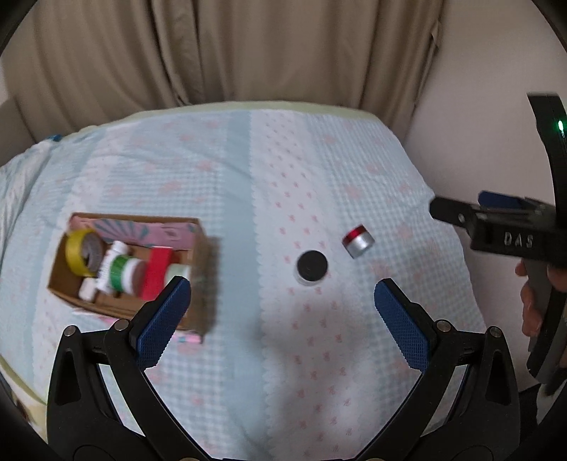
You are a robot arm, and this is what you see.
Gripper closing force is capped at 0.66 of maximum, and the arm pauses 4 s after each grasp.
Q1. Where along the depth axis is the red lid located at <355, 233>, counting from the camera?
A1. 39.7 centimeters

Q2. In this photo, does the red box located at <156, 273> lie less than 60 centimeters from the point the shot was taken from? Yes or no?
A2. Yes

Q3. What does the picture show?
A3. A black gripper reaches over a bed with a striped patterned cover, where two small round containers lie near an open box of assorted items, with curtains behind.

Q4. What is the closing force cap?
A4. The closing force is capped at 0.66 of maximum.

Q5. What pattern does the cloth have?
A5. The cloth has pale blue and whitish stripes with faint pinkish floral-looking prints.

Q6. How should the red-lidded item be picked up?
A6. Close the jaws gently around its sides, since it is small and round and could roll or slip.

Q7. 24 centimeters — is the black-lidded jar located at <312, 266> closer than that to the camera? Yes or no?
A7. No

